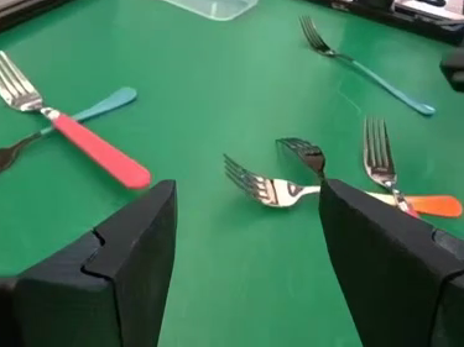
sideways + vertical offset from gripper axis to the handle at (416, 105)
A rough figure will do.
21cm right, then 7cm down
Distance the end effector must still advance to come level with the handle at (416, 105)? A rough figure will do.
33cm
